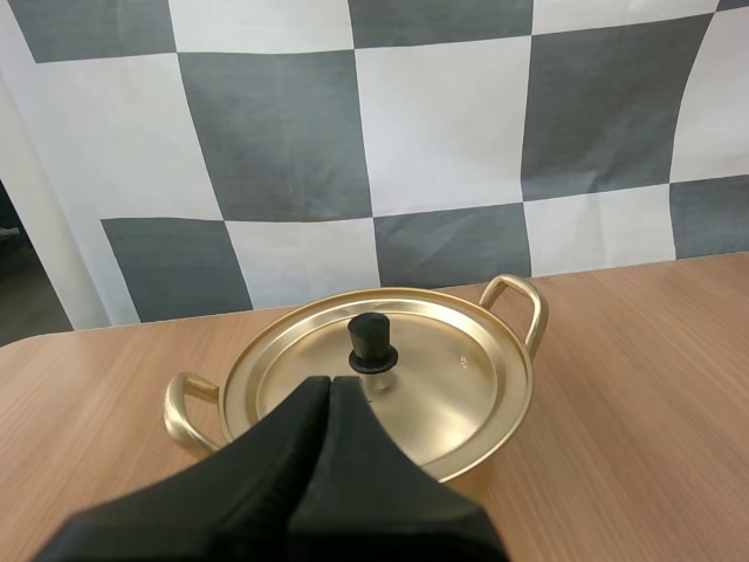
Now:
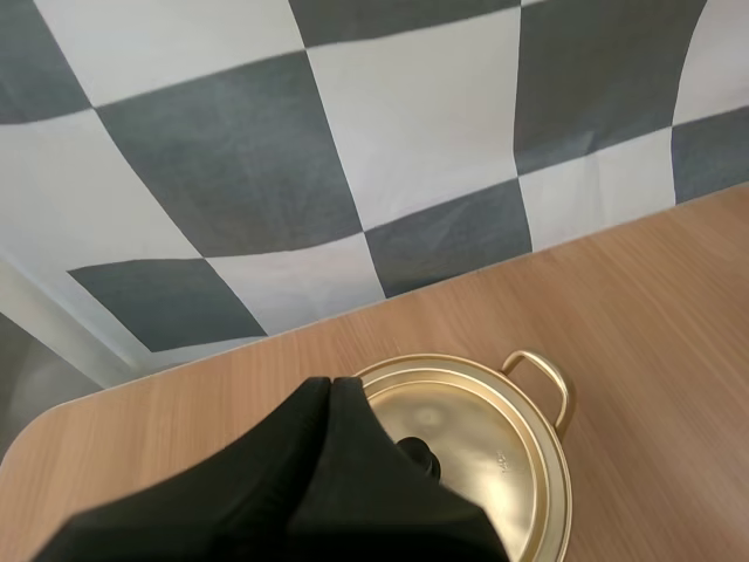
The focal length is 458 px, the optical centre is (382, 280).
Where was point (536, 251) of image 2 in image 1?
[535, 276]
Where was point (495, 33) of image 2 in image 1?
[510, 57]
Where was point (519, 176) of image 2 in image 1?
[523, 201]
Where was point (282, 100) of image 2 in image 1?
[327, 84]
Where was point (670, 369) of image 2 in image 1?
[661, 369]
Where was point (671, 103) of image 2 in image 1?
[667, 160]
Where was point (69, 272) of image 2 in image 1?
[102, 221]
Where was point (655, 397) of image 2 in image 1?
[644, 389]
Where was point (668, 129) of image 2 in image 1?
[666, 185]
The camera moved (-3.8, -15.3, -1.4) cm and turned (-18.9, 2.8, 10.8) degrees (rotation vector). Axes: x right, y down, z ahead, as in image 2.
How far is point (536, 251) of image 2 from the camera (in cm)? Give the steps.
Same point in image 1: (535, 276)
Lens distortion: small
Without the rotation = (535, 276) rotated by (18.9, -2.8, -10.8) degrees = (502, 92)
Parallax in y = 92 - 251 = -159 px
Pixels from centre = 92 - 280 = -188 px
Depth = (focal length * move down - pixels from centre * move ahead) / parallax = (458 * (-15.3) - (-188) * (-1.4)) / (-159) = (-7007.4 - 263.2) / (-159) = -7270.6 / (-159) = 45.7 cm
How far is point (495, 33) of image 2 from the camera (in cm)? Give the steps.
Same point in image 1: (510, 57)
Lens distortion: small
Without the rotation = (510, 57) rotated by (18.9, -2.8, -10.8) degrees = (446, -197)
Parallax in y = -197 - 33 = -230 px
Pixels from centre = -197 - 280 = -477 px
Depth = (focal length * move down - pixels from centre * move ahead) / parallax = (458 * (-15.3) - (-477) * (-1.4)) / (-230) = (-7007.4 - 667.8) / (-230) = -7675.2 / (-230) = 33.4 cm
